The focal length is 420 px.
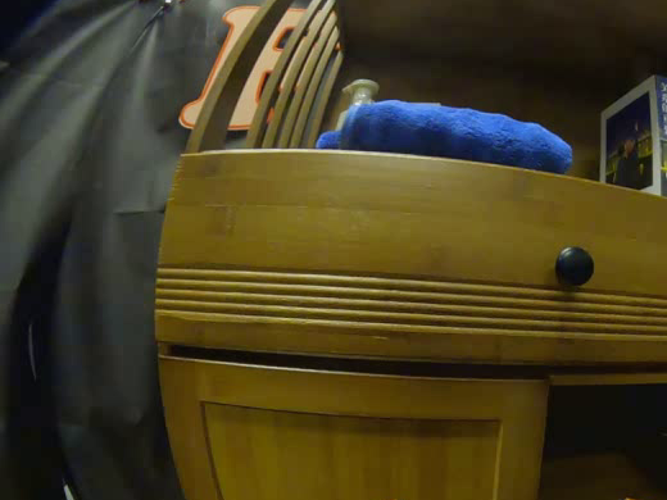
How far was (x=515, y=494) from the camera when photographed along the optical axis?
0.713 feet

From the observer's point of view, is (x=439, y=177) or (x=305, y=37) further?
(x=305, y=37)

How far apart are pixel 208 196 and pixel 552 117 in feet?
1.744

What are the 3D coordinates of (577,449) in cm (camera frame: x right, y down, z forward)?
(33.8, 33.5, 45.3)

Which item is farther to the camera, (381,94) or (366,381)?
(381,94)

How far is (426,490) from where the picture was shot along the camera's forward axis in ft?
0.755

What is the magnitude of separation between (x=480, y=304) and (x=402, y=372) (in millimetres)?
69

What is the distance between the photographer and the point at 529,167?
263 millimetres

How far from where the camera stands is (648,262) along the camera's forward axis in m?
0.214

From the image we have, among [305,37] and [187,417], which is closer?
[187,417]

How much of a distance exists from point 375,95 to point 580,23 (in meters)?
0.306

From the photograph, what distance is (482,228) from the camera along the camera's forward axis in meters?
0.239

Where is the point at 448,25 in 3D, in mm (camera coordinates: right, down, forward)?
(123, -392, 527)

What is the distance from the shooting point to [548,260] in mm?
228

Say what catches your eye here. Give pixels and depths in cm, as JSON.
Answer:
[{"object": "black knob", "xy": [574, 266], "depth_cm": 21.2}, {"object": "wooden shoe cabinet", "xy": [475, 237], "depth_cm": 23.9}, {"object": "blue towel", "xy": [449, 132], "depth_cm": 27.4}]

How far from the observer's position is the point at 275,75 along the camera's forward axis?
1.405 ft

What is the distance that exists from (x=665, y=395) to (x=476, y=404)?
363 millimetres

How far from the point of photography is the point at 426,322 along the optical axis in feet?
0.772
